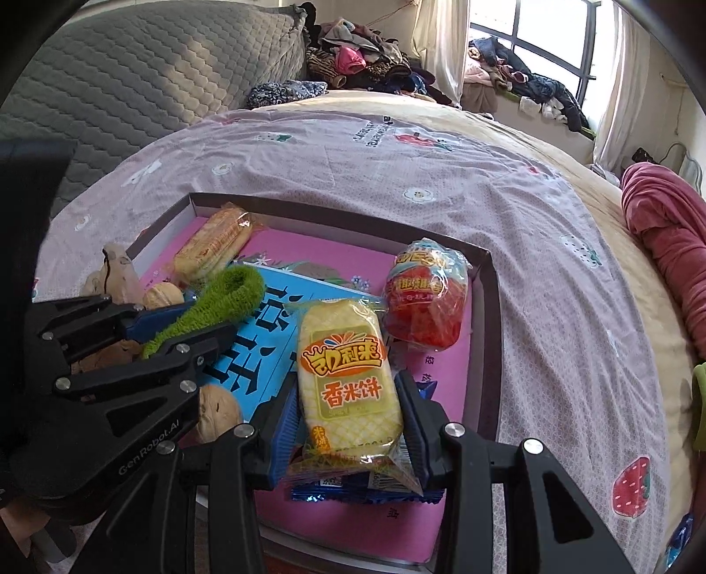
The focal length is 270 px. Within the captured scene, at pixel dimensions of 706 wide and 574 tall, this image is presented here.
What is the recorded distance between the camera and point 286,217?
232 millimetres

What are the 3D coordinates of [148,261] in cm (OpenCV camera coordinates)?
(-19.6, -4.6, 20.6)

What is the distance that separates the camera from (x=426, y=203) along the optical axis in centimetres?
27.2

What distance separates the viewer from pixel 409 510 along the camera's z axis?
0.359 feet

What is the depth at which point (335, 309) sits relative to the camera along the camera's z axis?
12.8cm

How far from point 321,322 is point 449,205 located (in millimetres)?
227

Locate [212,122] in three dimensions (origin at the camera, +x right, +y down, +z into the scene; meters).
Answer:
(-0.352, -0.473, 0.504)

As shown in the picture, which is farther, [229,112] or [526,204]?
[229,112]

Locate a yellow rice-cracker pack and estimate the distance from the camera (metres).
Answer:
(344,375), 0.106 metres

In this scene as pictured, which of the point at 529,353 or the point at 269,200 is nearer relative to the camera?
the point at 529,353

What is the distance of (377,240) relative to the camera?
0.22 meters

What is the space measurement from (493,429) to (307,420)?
9.3 cm

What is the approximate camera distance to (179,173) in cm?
32.9

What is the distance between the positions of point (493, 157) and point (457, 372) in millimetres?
499

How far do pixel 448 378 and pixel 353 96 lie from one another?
121.3 centimetres

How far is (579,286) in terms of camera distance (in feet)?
0.71

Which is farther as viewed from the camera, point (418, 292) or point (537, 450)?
point (418, 292)

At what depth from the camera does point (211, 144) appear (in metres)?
0.40
